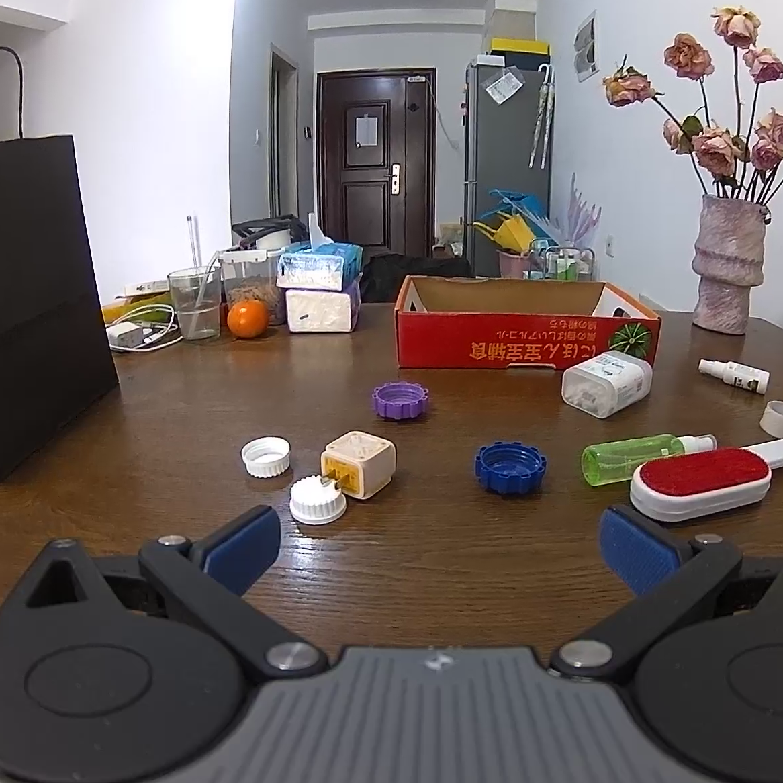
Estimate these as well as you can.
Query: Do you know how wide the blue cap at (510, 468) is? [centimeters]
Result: 5.4 cm
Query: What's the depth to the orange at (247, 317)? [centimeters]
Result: 70.3 cm
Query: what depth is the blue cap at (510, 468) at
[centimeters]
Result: 39.6 cm
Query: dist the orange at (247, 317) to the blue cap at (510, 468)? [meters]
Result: 0.489 m
